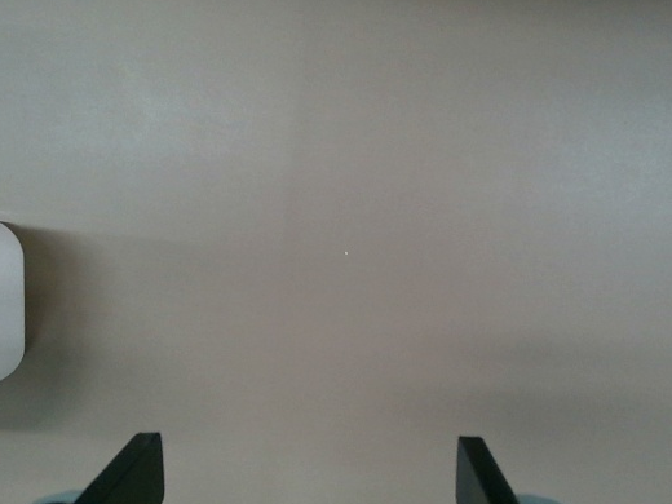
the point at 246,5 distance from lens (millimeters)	573
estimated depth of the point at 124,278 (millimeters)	605
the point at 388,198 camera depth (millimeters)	589
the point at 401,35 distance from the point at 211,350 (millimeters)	433
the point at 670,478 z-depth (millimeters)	611
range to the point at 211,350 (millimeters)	611
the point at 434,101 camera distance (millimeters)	577
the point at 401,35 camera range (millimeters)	572
